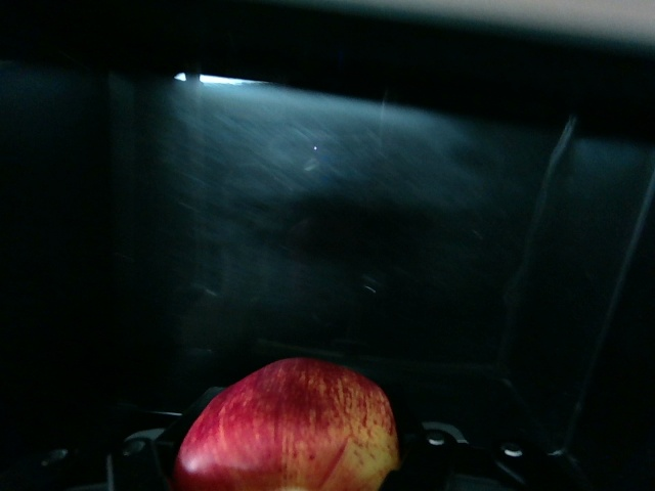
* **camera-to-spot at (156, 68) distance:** 0.198 meters
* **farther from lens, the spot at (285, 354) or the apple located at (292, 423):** the spot at (285, 354)
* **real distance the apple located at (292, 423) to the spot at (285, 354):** 0.145 meters
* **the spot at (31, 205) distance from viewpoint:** 0.167 meters
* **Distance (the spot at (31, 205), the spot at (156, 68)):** 0.088 meters
